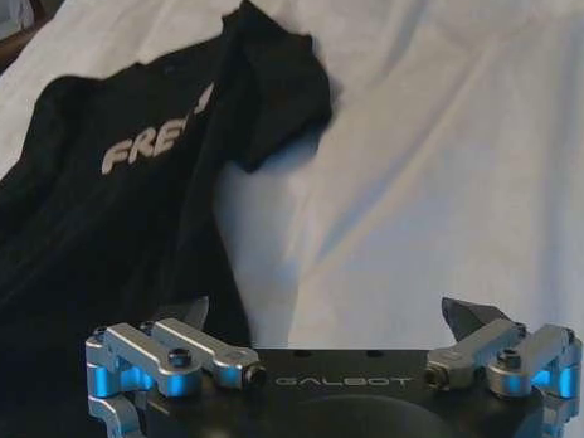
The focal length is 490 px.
the point at (505, 134) distance from lens (metres) = 0.343
direct distance the point at (287, 199)–the point at (16, 37) (metres) = 1.673
the point at (287, 199) depth (from camera) (metres) = 0.403
depth of the point at (16, 37) (metres) = 1.654
lens-to-point at (472, 140) distance (metres) = 0.354
